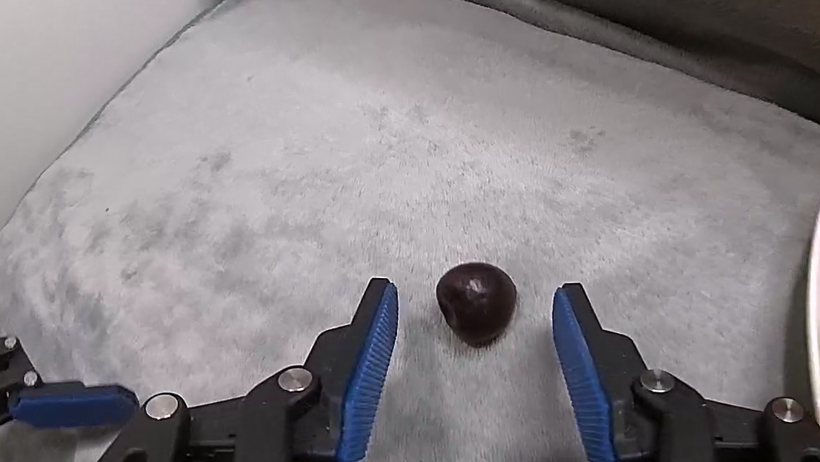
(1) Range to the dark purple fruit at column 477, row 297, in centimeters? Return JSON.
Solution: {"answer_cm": 12.7}
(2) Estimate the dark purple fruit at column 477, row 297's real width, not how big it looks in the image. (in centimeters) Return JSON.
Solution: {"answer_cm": 2.3}
